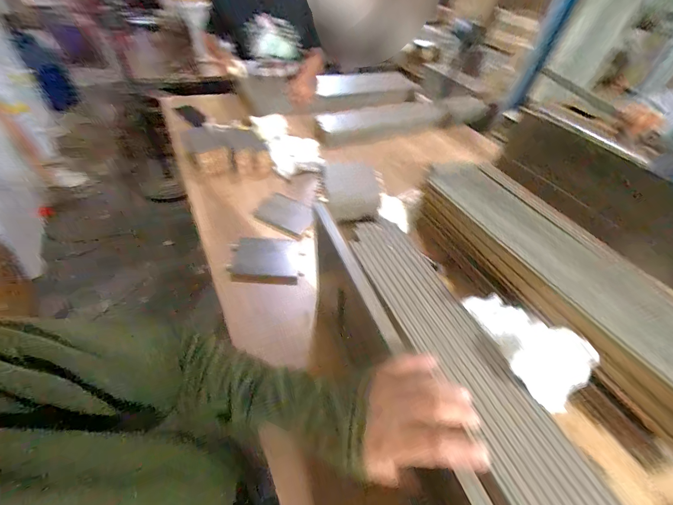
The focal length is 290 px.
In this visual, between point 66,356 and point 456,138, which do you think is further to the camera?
point 456,138

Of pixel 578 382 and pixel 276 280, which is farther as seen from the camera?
pixel 276 280

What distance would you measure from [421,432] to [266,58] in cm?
140.2

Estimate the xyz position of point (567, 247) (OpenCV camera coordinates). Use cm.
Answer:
(51.5, -1.2, 63.9)

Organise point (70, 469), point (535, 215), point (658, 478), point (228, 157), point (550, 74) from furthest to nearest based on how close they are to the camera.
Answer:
point (550, 74), point (228, 157), point (535, 215), point (658, 478), point (70, 469)

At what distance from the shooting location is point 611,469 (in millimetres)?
488

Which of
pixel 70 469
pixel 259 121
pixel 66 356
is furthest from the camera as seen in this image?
pixel 259 121

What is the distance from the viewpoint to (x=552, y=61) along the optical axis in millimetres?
2038

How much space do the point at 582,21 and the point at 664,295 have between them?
7.608 feet

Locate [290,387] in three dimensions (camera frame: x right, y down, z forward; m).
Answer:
(-0.050, 0.148, 0.313)

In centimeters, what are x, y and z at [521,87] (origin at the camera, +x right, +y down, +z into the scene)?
(144.5, -128.9, 223.3)

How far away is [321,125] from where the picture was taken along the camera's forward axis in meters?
1.132

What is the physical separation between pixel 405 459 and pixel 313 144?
3.092 ft

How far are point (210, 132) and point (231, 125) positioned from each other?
0.110 metres

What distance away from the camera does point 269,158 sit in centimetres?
91.1

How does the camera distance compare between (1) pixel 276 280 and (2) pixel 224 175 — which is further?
(2) pixel 224 175

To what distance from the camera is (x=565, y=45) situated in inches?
77.84

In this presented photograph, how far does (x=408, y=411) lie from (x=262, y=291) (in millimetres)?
470

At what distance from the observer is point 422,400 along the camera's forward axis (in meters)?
0.248

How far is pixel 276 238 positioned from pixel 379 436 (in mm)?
575

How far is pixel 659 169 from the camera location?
34.21 inches

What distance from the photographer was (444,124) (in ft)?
4.035

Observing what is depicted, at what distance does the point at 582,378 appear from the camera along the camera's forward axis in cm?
47.7
